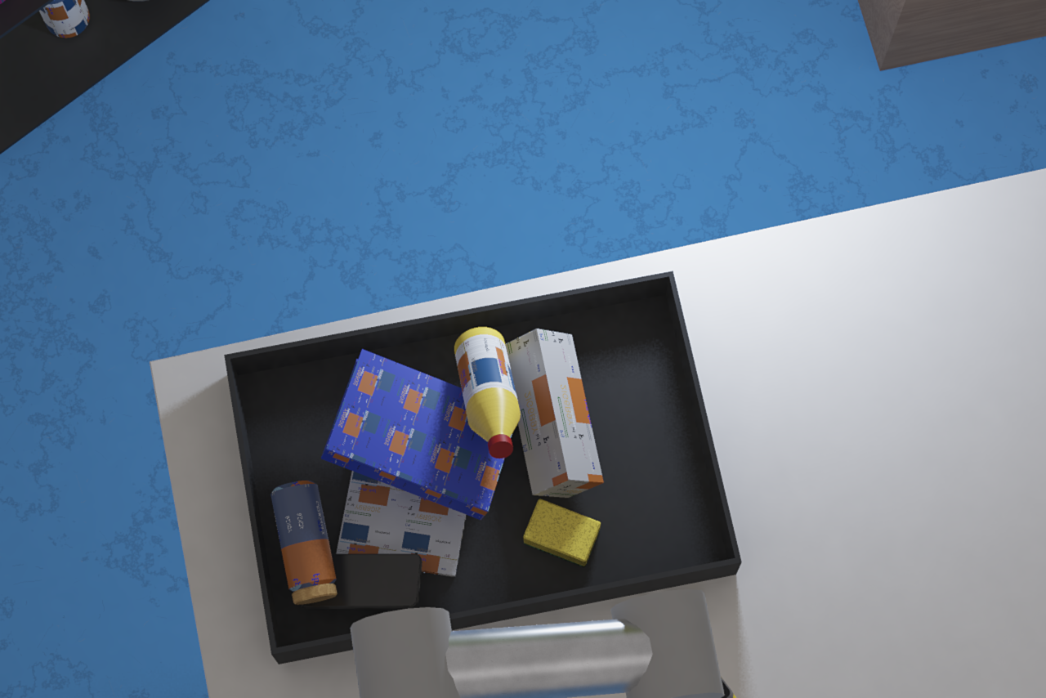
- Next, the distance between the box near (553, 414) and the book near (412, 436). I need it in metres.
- 0.18 metres.
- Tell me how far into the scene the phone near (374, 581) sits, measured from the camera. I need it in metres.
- 2.58 metres.
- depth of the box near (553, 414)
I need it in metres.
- 2.59 metres.
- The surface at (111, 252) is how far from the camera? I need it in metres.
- 3.49 metres.
